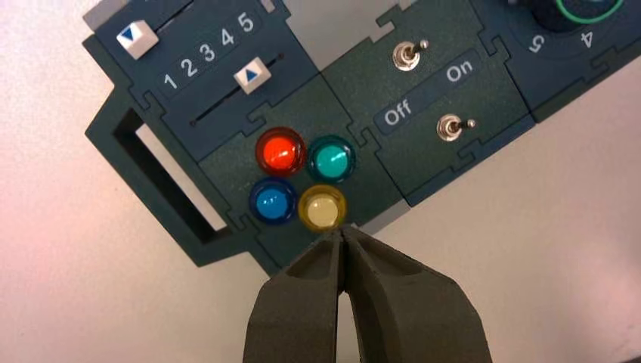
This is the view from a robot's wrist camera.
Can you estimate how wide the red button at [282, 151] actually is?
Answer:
3.2 cm
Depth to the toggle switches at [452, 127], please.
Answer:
20.6 cm
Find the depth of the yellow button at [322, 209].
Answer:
21.2 cm
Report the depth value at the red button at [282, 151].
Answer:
20.3 cm
